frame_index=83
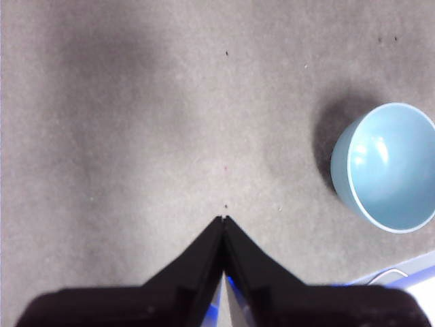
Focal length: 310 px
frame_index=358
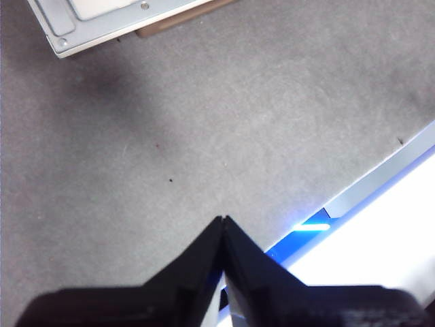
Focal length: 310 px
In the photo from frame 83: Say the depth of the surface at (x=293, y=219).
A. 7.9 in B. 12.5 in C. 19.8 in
B. 12.5 in
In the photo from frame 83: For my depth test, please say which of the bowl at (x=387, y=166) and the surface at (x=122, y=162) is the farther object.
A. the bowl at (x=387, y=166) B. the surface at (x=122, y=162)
A. the bowl at (x=387, y=166)
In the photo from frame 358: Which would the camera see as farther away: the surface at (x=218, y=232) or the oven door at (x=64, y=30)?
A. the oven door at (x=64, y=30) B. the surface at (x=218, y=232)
A. the oven door at (x=64, y=30)
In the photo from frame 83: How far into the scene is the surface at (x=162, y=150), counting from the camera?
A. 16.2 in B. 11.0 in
B. 11.0 in
